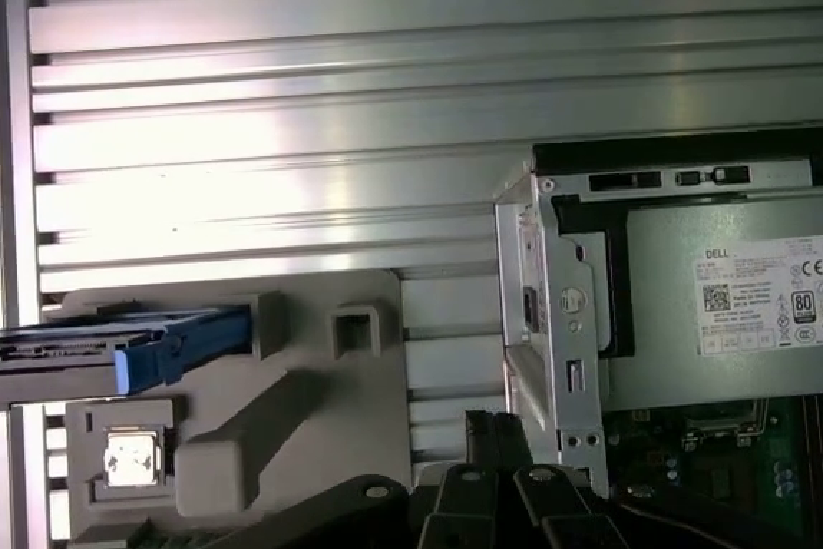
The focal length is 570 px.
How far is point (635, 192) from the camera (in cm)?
20.9
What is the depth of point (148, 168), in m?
0.372
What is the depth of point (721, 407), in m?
0.349
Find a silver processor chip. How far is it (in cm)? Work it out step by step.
Location: (132, 449)
Edge pixels: (103, 458), (159, 458)
Apparent size = 159 - 103 = 56 px
Real size ≈ 3.4 cm
Depth = focal length × real size / apparent size = 570 × 3.4 / 56 = 34.6 cm
